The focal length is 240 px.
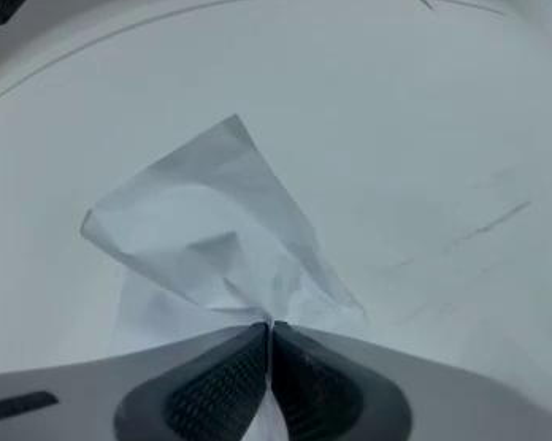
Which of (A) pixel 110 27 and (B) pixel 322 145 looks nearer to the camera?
(B) pixel 322 145

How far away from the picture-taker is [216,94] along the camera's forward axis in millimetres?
586

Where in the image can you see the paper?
(218, 230)

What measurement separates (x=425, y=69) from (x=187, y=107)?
77.4 cm

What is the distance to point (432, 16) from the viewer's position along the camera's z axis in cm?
74.2

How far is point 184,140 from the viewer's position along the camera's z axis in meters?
0.544

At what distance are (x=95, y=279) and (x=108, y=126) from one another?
1.366 ft

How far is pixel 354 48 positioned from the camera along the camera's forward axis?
0.649m

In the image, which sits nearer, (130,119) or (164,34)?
(130,119)

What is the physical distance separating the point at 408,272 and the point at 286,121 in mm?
451

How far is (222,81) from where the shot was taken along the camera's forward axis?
1.962 feet

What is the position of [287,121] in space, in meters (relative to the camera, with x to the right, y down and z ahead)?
(0.030, -0.246, 0.564)

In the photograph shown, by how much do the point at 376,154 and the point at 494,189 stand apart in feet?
1.218

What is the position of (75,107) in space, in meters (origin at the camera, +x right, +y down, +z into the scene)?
(-0.643, -0.352, 0.580)

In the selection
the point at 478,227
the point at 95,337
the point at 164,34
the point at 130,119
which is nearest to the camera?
the point at 95,337

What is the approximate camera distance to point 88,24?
704 millimetres

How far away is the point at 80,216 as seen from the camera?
0.492 meters

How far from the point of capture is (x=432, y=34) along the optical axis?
2.300 feet
